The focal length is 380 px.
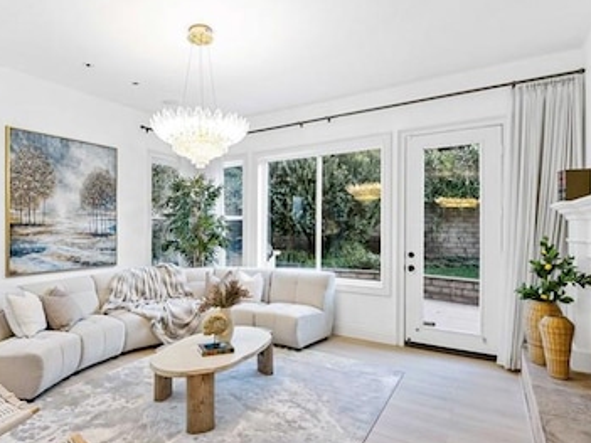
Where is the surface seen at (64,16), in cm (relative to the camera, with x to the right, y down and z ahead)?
(-176, -155, 266)

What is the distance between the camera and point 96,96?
4.38 meters

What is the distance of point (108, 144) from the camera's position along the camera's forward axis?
4.53 m

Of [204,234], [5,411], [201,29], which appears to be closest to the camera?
[5,411]

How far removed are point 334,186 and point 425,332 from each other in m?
2.08

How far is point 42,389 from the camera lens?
105 inches

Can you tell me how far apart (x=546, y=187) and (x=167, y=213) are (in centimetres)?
445

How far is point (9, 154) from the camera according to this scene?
3.44m

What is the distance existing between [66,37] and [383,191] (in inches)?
142

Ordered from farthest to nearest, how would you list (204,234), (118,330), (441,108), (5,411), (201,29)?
(204,234)
(441,108)
(118,330)
(201,29)
(5,411)

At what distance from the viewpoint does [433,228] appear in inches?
176

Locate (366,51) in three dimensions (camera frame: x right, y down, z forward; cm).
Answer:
(60, -156, 364)

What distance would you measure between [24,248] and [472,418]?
4.29 meters

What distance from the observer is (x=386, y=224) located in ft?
15.4

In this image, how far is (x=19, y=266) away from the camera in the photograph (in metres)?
3.51

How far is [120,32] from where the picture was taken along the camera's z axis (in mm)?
2944

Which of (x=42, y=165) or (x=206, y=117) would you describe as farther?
(x=42, y=165)

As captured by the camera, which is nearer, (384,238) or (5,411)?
(5,411)

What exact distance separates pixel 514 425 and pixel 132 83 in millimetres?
4602

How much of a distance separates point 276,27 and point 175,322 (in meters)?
3.09

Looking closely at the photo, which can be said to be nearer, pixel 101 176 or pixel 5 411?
pixel 5 411

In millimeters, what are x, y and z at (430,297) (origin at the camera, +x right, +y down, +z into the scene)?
(1447, 862, 4476)

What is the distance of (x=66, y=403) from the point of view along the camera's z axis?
2.60 m
